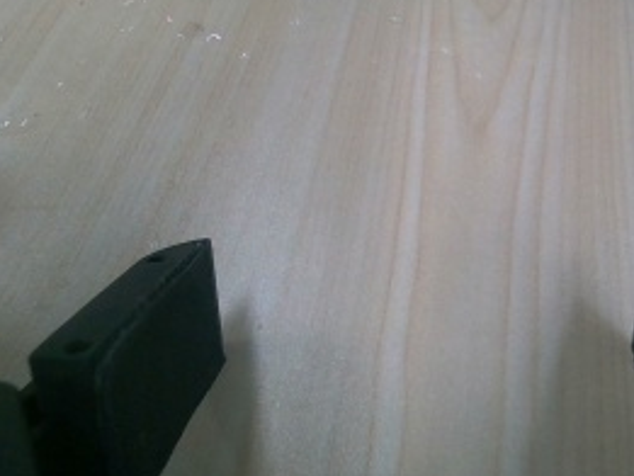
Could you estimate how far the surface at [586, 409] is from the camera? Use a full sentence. Measured from the camera, the surface at [586, 409] is 92 millimeters away.
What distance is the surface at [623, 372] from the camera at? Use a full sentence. In this image, the depth of the surface at [623, 372] is roughly 94 millimeters.
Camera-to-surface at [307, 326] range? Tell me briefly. The depth at the surface at [307, 326] is 105 millimeters.
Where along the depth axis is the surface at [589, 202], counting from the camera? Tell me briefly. The depth of the surface at [589, 202] is 112 millimeters.
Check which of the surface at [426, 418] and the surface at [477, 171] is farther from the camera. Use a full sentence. Seen from the camera, of the surface at [426, 418] and the surface at [477, 171] the further one is the surface at [477, 171].
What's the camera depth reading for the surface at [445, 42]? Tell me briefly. The depth of the surface at [445, 42] is 139 millimeters.
